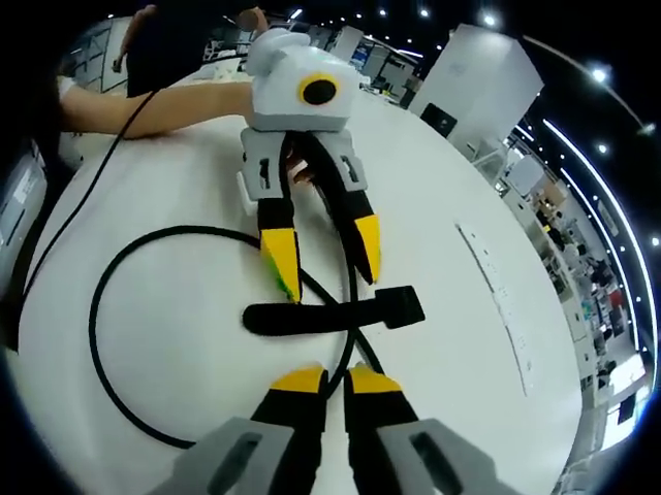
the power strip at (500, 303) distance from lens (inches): 9
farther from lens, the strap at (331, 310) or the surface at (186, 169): surface at (186, 169)
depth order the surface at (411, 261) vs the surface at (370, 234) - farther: surface at (411, 261)
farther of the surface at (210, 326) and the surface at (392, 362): surface at (392, 362)
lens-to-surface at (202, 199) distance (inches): 6
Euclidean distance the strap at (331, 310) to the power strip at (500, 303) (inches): 10
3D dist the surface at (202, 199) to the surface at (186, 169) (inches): 2
